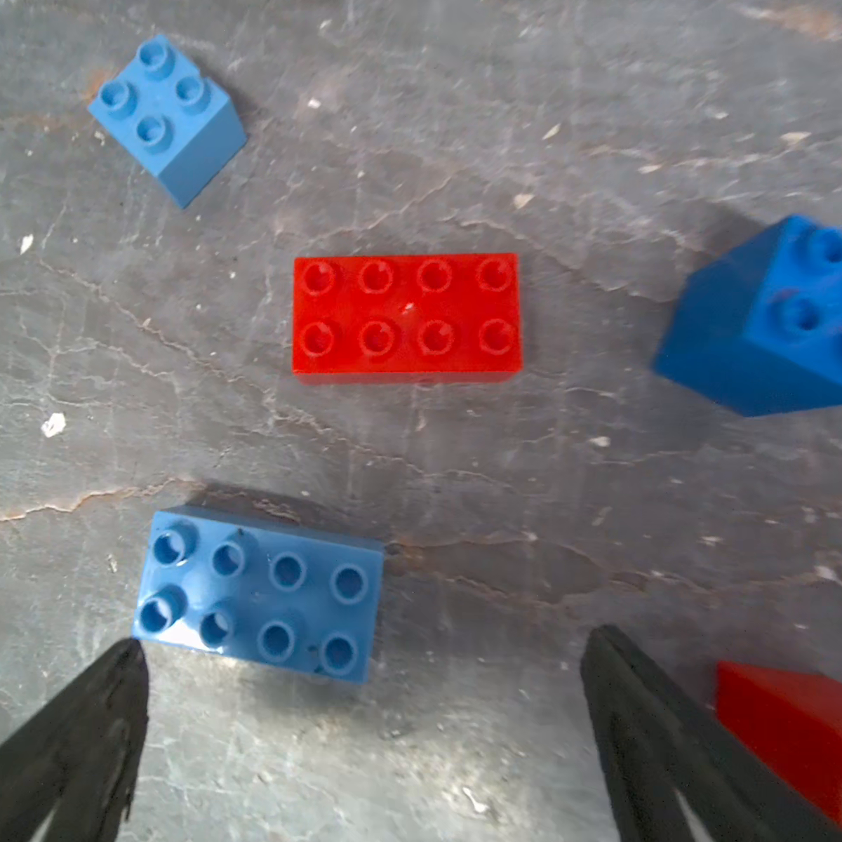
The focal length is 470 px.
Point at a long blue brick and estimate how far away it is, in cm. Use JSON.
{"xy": [259, 594], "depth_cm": 12.8}
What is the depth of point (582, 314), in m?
0.151
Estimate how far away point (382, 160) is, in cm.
16.0
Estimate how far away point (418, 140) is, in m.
0.160
